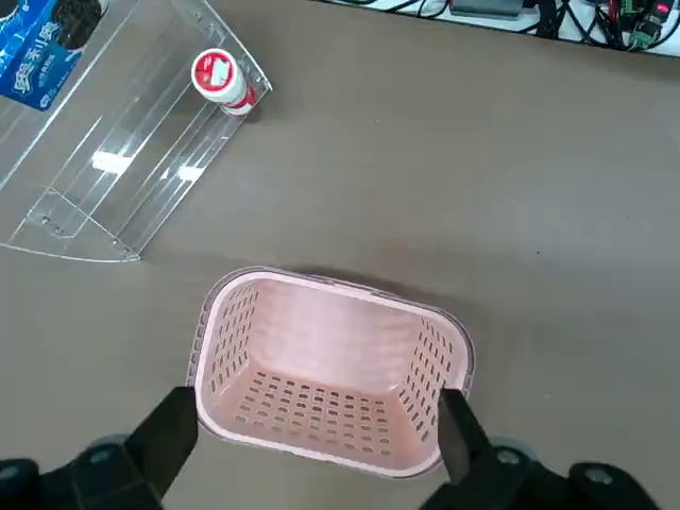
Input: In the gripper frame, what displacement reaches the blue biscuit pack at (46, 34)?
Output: Left by 0.240 m, then up by 0.213 m, then forward by 0.207 m.
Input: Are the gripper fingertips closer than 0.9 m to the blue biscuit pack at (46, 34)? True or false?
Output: True.
